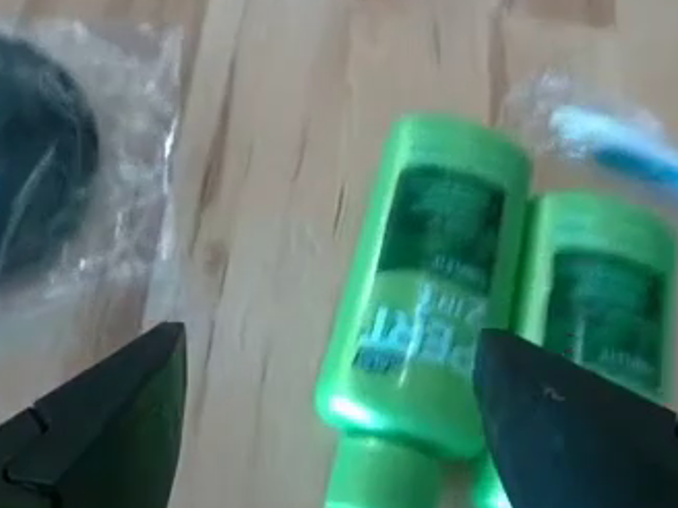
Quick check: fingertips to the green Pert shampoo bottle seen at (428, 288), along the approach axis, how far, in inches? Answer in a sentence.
Counting only the direction the gripper points, the green Pert shampoo bottle seen at (428, 288) is ahead of the jaw tips by 1.7 in.
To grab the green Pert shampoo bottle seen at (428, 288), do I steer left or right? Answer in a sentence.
The side of the gripper that the green Pert shampoo bottle seen at (428, 288) is on is the right.
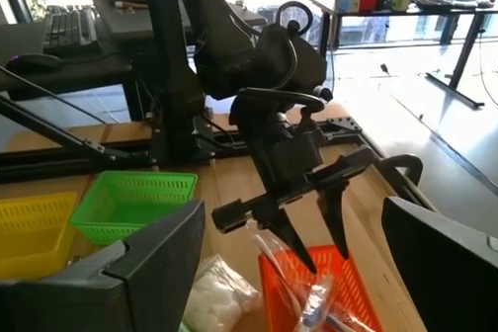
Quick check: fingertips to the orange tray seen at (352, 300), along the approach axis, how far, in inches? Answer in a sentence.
Counting only the direction the gripper points, the orange tray seen at (352, 300) is ahead of the jaw tips by 7.4 in.
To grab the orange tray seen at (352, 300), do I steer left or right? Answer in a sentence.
The side of the gripper that the orange tray seen at (352, 300) is on is the right.
